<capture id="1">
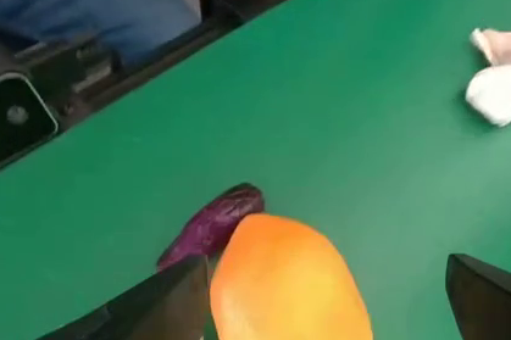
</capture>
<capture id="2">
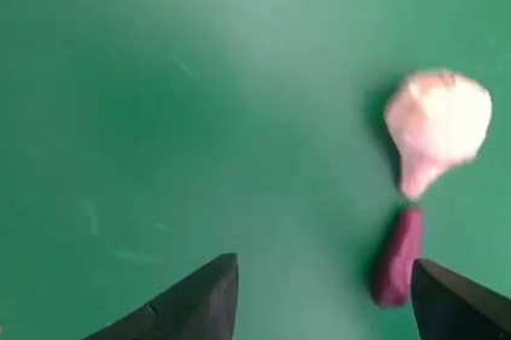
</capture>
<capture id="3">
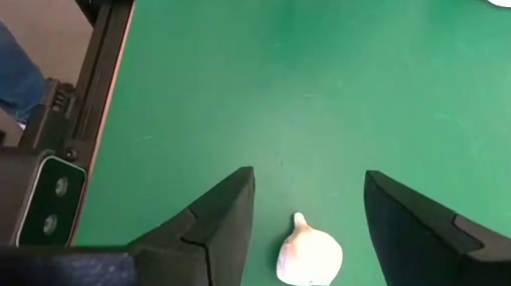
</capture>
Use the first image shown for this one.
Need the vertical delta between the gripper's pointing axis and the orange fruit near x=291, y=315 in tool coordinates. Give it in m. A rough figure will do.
0.03 m down
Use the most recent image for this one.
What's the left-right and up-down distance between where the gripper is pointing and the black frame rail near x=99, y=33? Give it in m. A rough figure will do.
0.13 m left, 0.04 m up
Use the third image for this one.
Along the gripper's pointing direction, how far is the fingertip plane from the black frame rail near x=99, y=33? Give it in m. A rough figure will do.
0.13 m
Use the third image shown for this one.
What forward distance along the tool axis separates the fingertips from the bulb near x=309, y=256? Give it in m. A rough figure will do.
0.04 m
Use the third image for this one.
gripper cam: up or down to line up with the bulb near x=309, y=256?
Down
